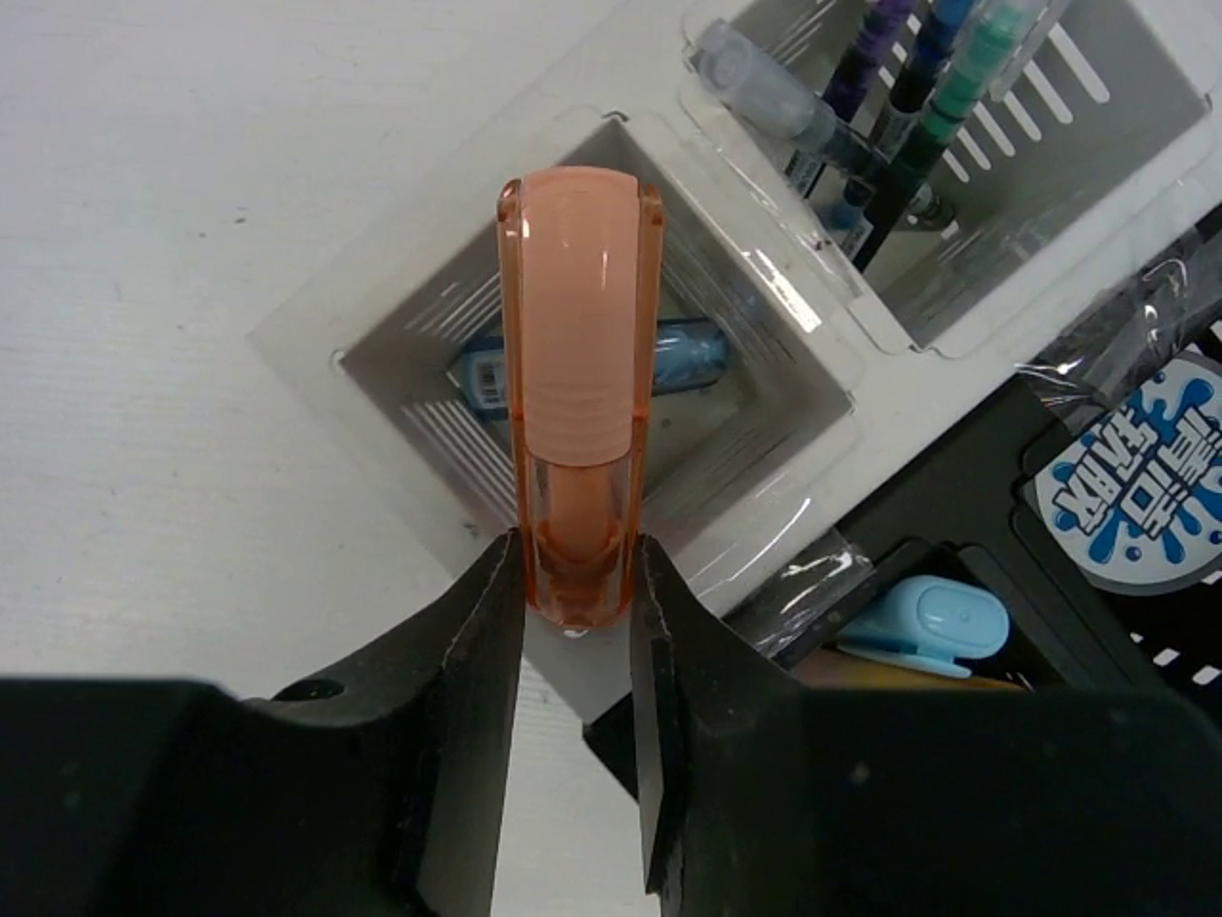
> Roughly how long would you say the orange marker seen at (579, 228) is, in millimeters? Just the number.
83
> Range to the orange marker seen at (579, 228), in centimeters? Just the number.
11.7
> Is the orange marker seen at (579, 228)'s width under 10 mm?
no
